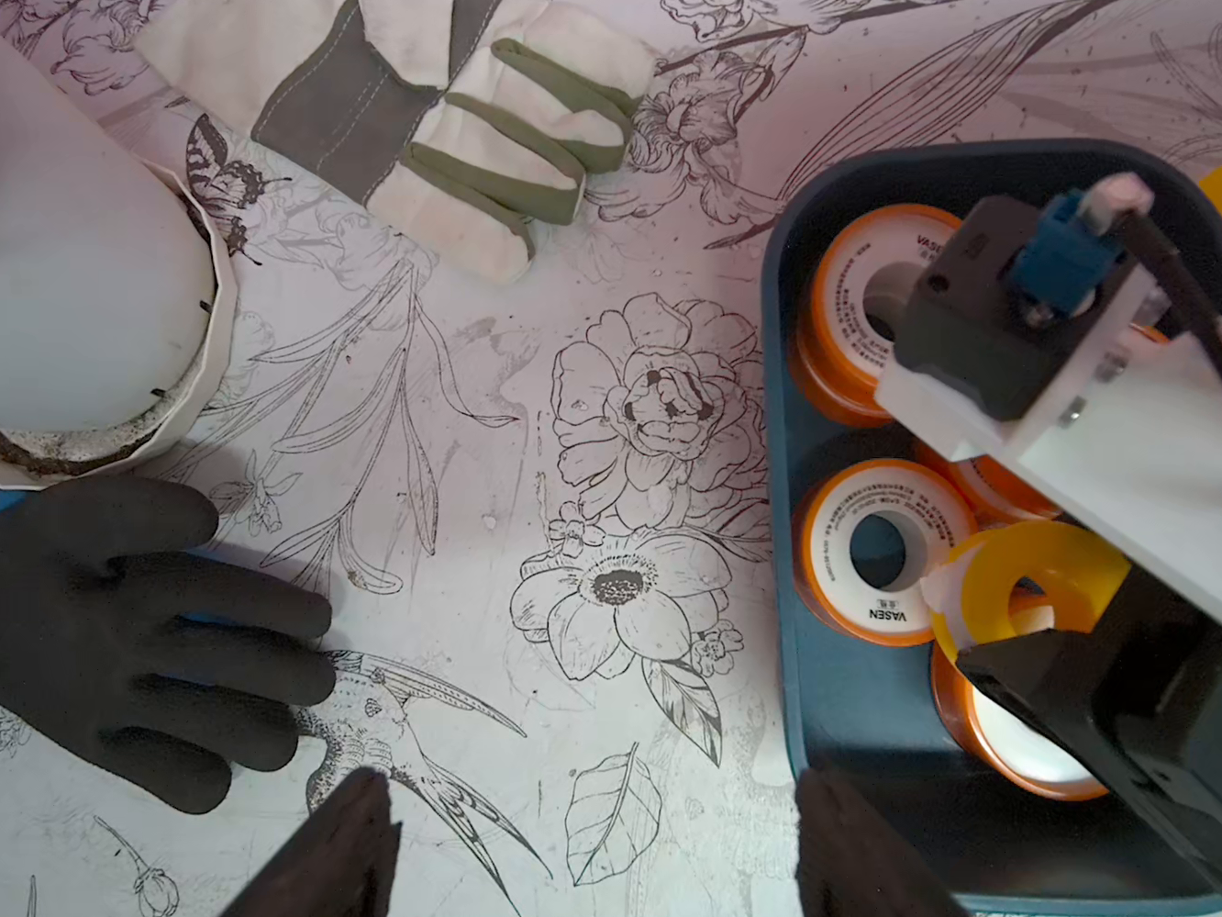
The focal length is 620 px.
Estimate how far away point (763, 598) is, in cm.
28.0
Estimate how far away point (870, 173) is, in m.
0.239
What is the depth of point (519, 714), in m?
0.281
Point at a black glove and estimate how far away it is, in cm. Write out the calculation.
Location: (127, 621)
Opposite edges: (57, 743), (216, 510)
Size in pixels = sqrt((216 - 57)^2 + (743 - 510)^2) = 282 px
Real size: about 11.7 cm
Distance = focal length * real size / size in pixels = 620 * 11.7 / 282 = 25.7 cm
